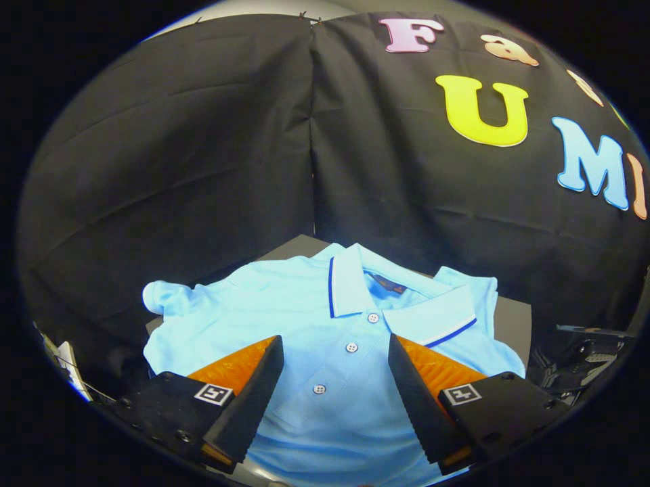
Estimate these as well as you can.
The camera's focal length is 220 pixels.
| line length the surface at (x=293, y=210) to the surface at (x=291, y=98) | 49.7 cm |
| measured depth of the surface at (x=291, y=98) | 62.8 cm |
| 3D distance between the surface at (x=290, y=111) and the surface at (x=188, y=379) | 84.7 cm |
